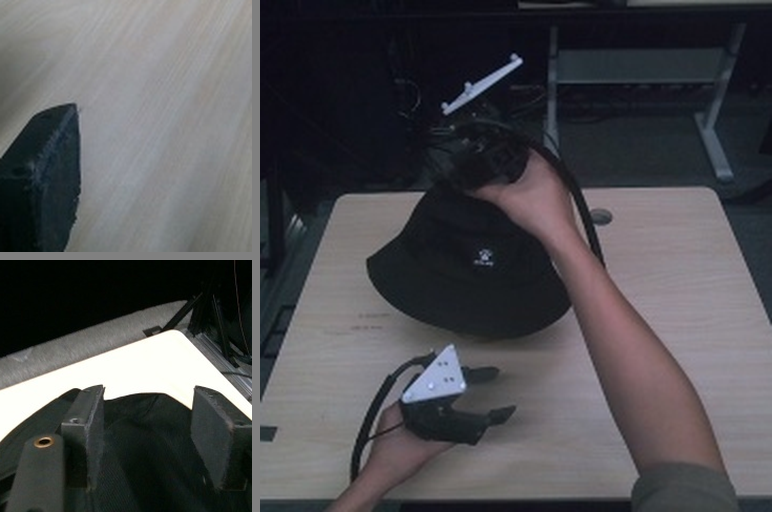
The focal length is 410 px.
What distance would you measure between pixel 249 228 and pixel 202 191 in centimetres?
2.7

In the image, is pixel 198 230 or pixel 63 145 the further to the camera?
pixel 198 230

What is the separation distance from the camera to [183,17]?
27.9cm

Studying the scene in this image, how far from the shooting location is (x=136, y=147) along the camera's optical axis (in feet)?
0.686

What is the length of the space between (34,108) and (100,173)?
0.058 m

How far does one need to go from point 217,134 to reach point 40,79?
0.354 ft

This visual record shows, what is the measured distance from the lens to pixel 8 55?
0.850ft

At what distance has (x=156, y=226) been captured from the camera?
181mm

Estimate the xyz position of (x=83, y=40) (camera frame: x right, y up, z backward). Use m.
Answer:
(-0.027, 0.056, -0.267)

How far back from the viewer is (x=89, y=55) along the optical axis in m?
0.257

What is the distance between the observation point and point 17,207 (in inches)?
2.87

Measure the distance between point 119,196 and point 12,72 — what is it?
0.108m

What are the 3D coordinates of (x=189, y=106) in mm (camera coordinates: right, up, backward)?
(35, 11, -226)

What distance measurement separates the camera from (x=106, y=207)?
18.8 cm

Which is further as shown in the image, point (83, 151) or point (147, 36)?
point (147, 36)

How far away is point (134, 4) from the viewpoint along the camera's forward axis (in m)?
0.292

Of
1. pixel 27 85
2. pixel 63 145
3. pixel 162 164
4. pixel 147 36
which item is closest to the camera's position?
pixel 63 145

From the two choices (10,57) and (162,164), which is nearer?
(162,164)

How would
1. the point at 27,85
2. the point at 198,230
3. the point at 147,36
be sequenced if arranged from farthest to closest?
the point at 147,36 → the point at 27,85 → the point at 198,230

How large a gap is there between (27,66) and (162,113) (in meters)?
0.090

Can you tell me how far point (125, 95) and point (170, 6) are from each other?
0.093 m

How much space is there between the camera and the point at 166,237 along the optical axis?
0.177m

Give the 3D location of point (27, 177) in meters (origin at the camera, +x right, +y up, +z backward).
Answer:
(-0.017, -0.009, -0.072)
